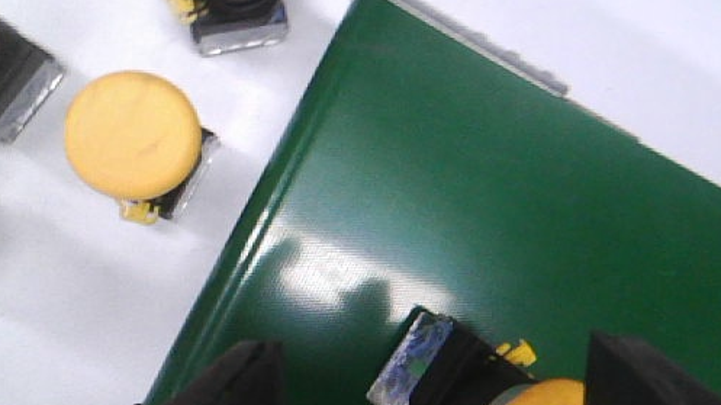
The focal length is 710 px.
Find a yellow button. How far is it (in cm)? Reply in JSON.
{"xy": [132, 122], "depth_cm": 21.1}
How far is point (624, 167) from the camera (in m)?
0.252
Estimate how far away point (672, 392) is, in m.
0.097
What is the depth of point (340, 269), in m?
0.229
